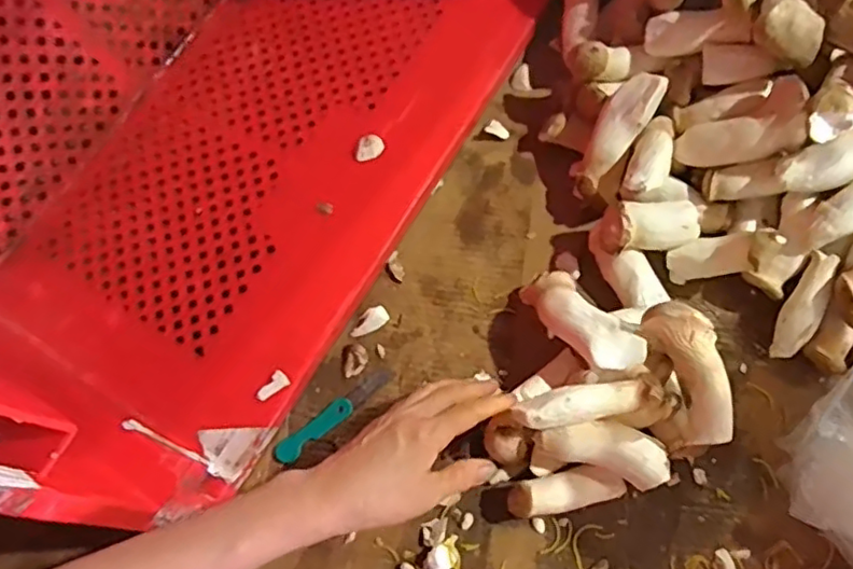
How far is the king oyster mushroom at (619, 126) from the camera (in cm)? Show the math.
Edge pixels: (665, 77), (577, 194)
Real span across the view ≈ 12.8 cm
Span in pixels = sqrt((665 - 577)^2 + (194 - 77)^2) = 146 px
Focal length ≈ 660 px
Distance = focal length * real span / span in pixels = 660 * 12.8 / 146 = 57.9 cm
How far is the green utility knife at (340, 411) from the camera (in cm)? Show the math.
Edge pixels: (276, 461), (386, 369)
Real span across the view ≈ 12.0 cm
Span in pixels = sqrt((386 - 276)^2 + (461 - 369)^2) = 143 px
Distance = focal length * real span / span in pixels = 660 * 12.0 / 143 = 55.4 cm
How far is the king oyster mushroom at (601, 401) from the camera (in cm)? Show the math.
Edge pixels: (511, 415), (670, 397)
Real span across the view ≈ 11.9 cm
Span in pixels = sqrt((670 - 511)^2 + (415 - 397)^2) = 160 px
Distance = focal length * real span / span in pixels = 660 * 11.9 / 160 = 49.1 cm
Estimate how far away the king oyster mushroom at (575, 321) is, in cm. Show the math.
Edge pixels: (532, 281), (635, 369)
Real span across the view ≈ 10.9 cm
Span in pixels = sqrt((635 - 532)^2 + (369 - 281)^2) = 135 px
Distance = focal length * real span / span in pixels = 660 * 10.9 / 135 = 53.3 cm
